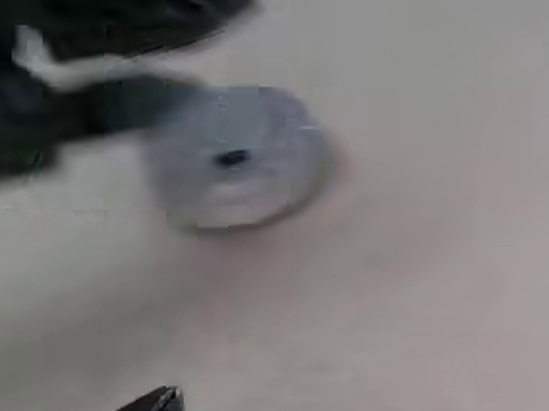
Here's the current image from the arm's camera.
(1) I'd like the distance from the camera to the surface at column 321, row 168. Report lengths in cm. A rough figure will do. Use a full sentence.
Solution: From the lens, the surface at column 321, row 168 is about 43 cm away.
(2) Q: distance between the surface at column 178, row 43 and the surface at column 258, row 107 in cm? A rough figure will do. Use a full sentence.
Solution: The direct distance between the surface at column 178, row 43 and the surface at column 258, row 107 works out to 16 cm.
(3) Between the surface at column 368, row 209 and the surface at column 4, row 155, what's the distance in cm? A rough figure will do. Use a full sentence.
Solution: The distance from the surface at column 368, row 209 to the surface at column 4, row 155 is 19 cm.
(4) If I'm looking through this camera, how far away is the surface at column 370, row 184 in cm? A rough figure will do. Use a full sentence.
Solution: By my estimate, the surface at column 370, row 184 is 41 cm from the camera.
(5) Compared with the surface at column 258, row 107, is the surface at column 4, row 155 farther from the camera?
Solution: No.
(6) Guess how far the surface at column 368, row 209 is from the lens. Report lengths in cm. A rough figure will do. Use a full sentence.
Solution: The image puts the surface at column 368, row 209 at a depth of 39 cm.
(7) How far from the camera would you say the surface at column 58, row 53 is in cm? A rough figure will do. Use a full sentence.
Solution: The surface at column 58, row 53 lies at roughly 26 cm from the camera.
